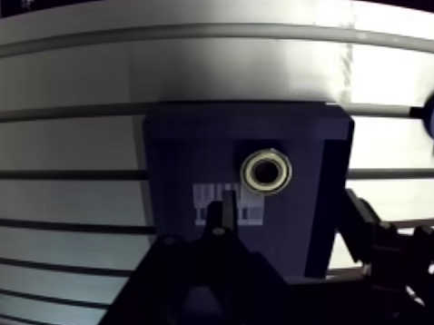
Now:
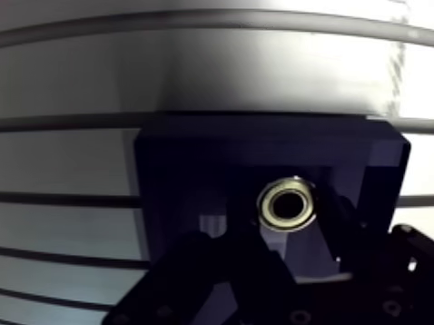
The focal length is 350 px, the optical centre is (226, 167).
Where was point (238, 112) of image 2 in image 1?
[222, 101]
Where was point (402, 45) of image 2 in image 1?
[350, 46]
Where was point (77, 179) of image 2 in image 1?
[95, 157]
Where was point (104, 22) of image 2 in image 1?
[118, 33]
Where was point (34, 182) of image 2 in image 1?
[59, 161]
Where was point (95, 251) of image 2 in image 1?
[108, 219]
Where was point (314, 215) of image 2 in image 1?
[287, 181]
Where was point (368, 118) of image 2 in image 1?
[326, 104]
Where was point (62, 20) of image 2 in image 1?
[85, 31]
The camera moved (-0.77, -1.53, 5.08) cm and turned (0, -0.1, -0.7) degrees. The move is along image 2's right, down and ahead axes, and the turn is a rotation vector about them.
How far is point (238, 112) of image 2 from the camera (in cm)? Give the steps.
In image 1: (222, 101)
Lens distortion: small
Without the rotation = (222, 101) rotated by (0, 0.1, 0.7) degrees = (223, 101)
Disparity in x = 223 - 238 = -15 px
Pixels from centre = 223 - 226 = -3 px
Depth = (focal length * move right - pixels from centre * move ahead) / disparity = (350 * (-0.77) - (-3) * 5.08) / (-15) = (-269.5 - (-15.24)) / (-15) = -254.26 / (-15) = 17.0 cm
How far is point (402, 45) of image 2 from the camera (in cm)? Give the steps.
In image 1: (350, 46)
Lens distortion: too large to triangulate
Depth by eye ≈ 15.3 cm
